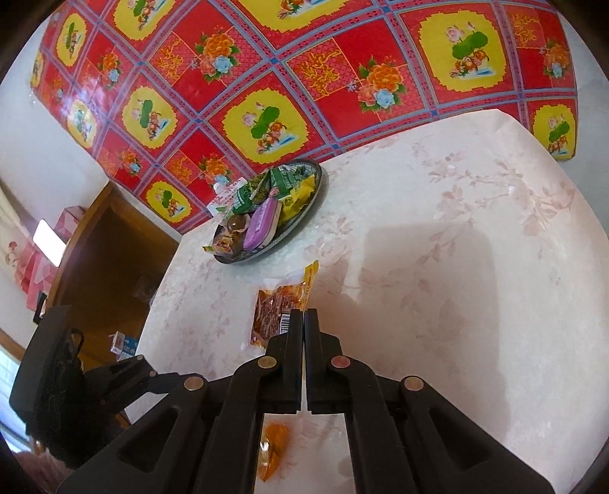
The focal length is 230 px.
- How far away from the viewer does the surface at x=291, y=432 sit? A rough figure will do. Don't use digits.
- Twelve centimetres
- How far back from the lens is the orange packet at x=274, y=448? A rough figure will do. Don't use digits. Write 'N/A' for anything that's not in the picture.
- Twelve centimetres
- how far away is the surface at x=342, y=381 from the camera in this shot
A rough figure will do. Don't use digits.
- Seven centimetres
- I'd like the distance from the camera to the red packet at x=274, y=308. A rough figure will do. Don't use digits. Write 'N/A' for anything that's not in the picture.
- Seventeen centimetres
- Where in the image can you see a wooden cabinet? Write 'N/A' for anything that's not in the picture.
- x=114, y=258
